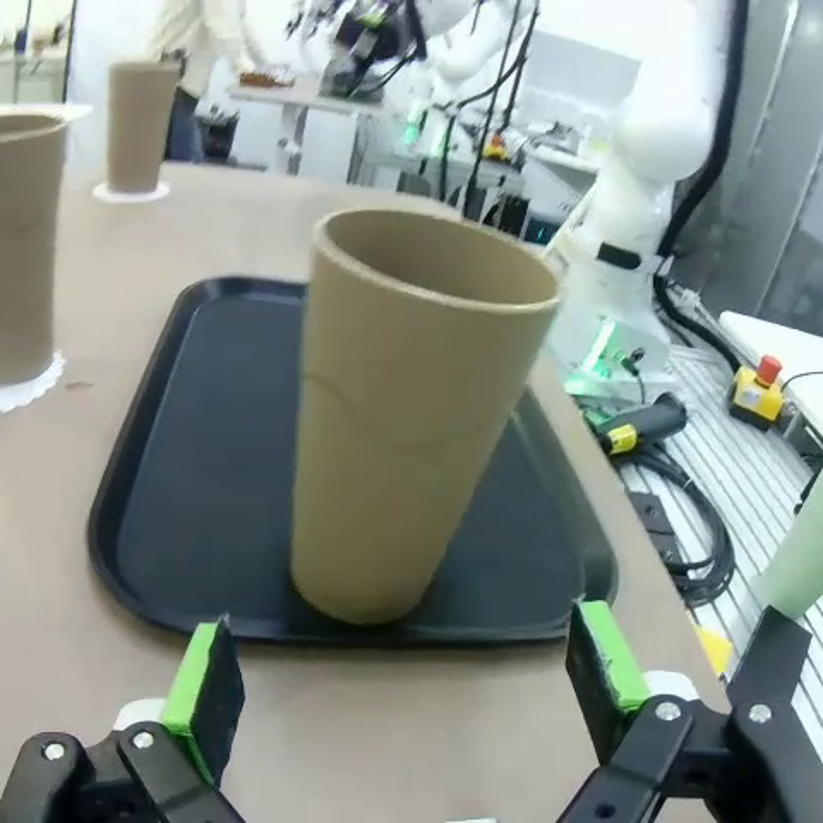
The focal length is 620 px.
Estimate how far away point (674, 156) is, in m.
0.597
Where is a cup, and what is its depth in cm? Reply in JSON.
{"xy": [410, 414], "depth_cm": 18.0}
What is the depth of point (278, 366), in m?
0.424
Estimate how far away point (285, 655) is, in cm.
24.2
